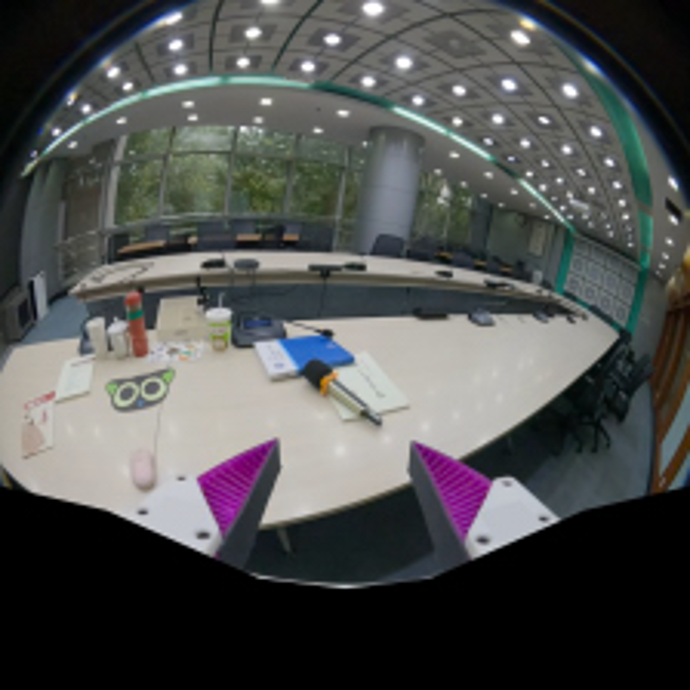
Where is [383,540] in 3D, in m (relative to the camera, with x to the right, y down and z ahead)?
(0.187, 0.965, 1.051)

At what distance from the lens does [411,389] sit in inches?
32.84

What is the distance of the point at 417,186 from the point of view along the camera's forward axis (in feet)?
12.99

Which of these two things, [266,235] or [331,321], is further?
[266,235]

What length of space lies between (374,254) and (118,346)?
12.062 feet

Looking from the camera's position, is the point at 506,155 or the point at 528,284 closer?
the point at 506,155

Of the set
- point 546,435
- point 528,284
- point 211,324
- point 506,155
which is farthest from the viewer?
point 528,284

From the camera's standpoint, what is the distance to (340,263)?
2436 mm

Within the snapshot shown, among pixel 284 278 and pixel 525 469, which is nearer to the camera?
pixel 525 469

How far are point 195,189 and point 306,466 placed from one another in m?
5.47

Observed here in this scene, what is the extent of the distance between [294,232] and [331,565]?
4697 mm

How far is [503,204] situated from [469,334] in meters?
8.65

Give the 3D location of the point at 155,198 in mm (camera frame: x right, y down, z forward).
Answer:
(-3612, -2767, 3539)

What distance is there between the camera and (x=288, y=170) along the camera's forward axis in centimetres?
466.8

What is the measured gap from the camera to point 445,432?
2.190 feet

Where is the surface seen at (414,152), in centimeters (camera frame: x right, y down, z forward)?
(116.0, -322.9, 357.6)

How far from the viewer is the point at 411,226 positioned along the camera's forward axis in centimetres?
430.6

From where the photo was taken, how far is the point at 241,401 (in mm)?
664

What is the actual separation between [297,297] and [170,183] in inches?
153.34

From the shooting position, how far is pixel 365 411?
2.154ft

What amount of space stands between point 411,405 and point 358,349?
33.8cm

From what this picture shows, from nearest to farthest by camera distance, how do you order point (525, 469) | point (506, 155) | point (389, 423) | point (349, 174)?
point (389, 423) → point (525, 469) → point (506, 155) → point (349, 174)

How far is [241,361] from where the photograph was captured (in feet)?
2.70
